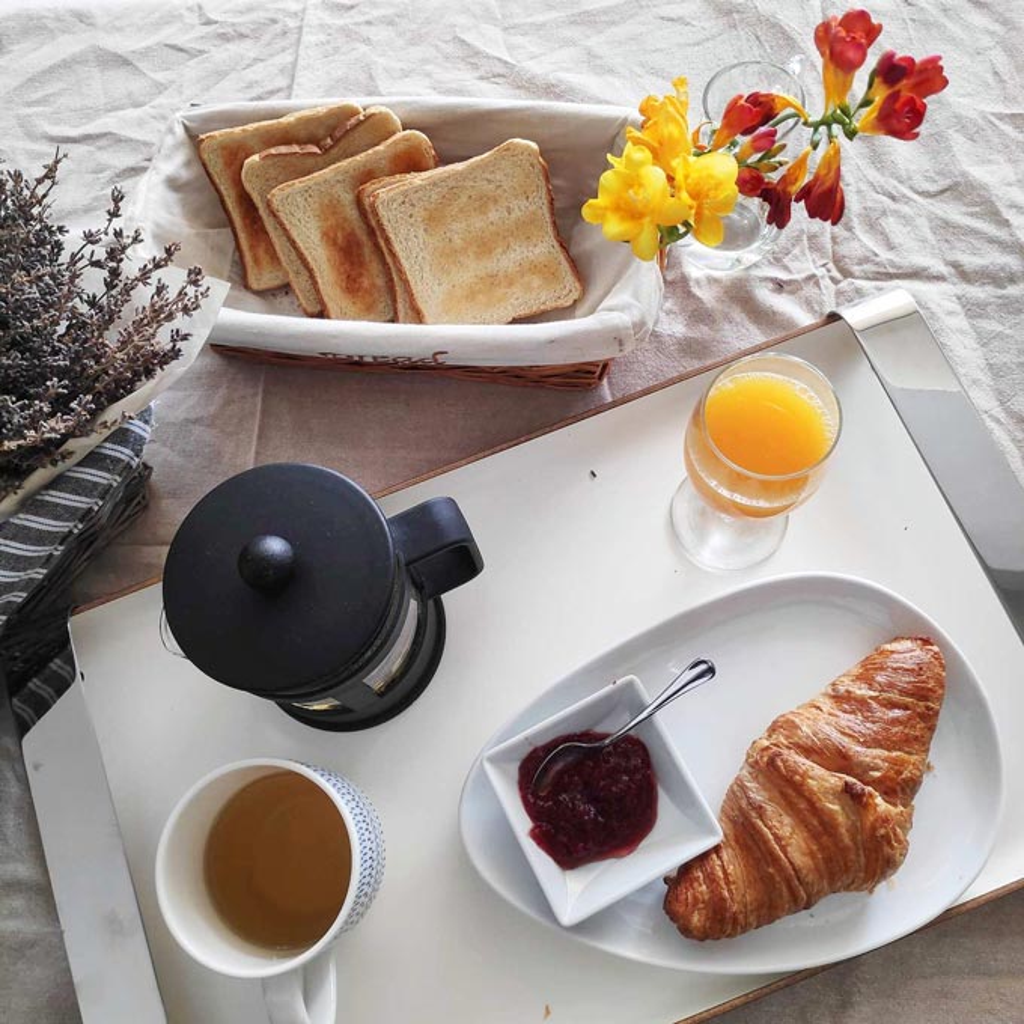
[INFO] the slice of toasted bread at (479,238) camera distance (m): 0.692
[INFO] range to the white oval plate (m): 0.621
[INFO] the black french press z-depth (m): 0.506
